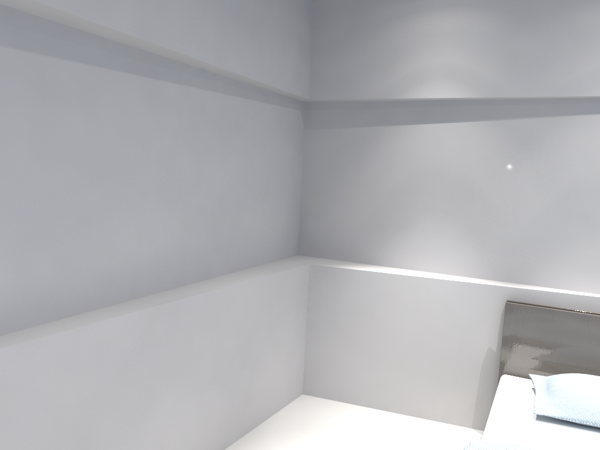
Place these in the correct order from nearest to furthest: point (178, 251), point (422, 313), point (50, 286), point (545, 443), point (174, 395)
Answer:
1. point (50, 286)
2. point (545, 443)
3. point (174, 395)
4. point (178, 251)
5. point (422, 313)

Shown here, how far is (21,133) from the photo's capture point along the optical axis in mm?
1783

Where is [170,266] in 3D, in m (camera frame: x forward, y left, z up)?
(2.54, 0.63, -0.20)

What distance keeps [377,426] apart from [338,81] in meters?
2.20

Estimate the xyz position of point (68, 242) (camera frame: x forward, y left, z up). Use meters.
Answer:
(2.00, 0.89, -0.07)

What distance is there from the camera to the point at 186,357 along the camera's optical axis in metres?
2.45

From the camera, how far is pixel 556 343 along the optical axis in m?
2.86

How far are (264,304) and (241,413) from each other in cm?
62

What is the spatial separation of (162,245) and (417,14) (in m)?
2.09

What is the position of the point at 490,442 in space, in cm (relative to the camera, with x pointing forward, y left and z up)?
(200, -74, -84)

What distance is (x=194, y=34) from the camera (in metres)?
2.36

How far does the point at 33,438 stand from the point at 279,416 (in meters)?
1.68

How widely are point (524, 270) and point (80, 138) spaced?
2536 millimetres

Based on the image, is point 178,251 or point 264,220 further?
point 264,220

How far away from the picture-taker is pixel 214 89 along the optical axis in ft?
8.95

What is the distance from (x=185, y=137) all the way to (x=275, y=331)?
1294 millimetres

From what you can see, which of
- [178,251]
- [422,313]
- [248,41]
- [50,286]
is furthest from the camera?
[422,313]

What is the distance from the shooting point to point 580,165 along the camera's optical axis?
2.95 meters

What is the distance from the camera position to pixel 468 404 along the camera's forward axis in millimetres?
3171

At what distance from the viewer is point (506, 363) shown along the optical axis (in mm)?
2979

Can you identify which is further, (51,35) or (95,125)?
(95,125)

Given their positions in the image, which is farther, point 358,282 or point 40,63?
point 358,282

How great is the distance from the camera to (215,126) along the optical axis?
2.76 m
